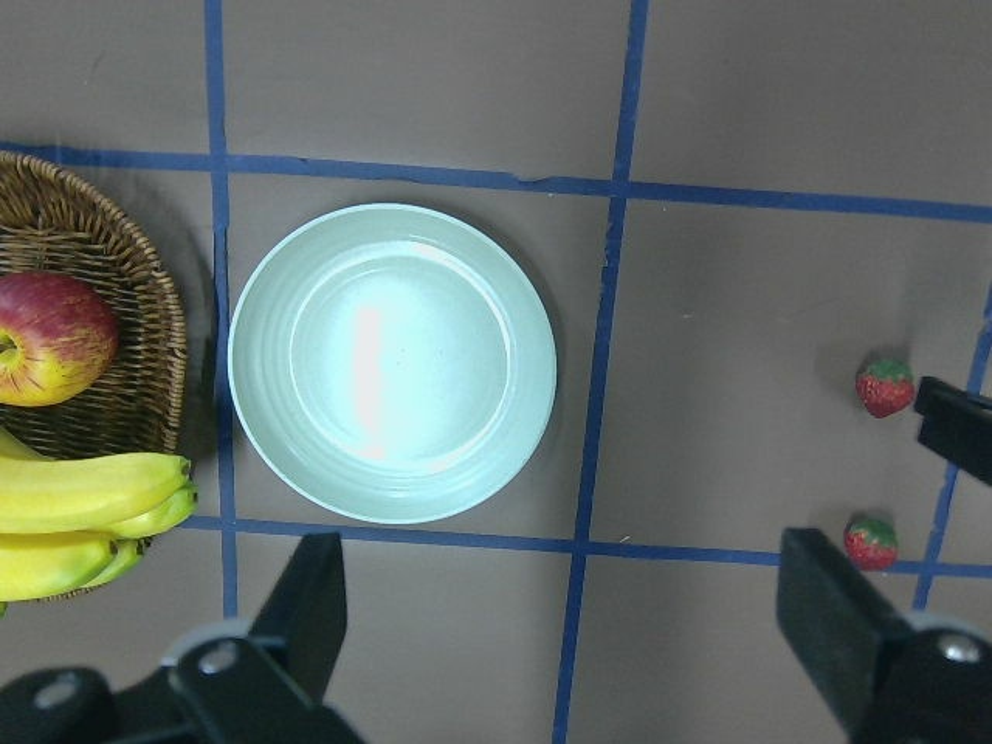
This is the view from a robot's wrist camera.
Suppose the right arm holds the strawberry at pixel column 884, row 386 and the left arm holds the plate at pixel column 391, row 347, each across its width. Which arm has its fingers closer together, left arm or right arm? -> Right arm.
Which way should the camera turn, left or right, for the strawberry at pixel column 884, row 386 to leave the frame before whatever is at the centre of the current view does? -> Left.
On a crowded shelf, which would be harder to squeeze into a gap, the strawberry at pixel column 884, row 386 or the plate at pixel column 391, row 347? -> The plate.
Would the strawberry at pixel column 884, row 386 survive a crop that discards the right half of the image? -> No.
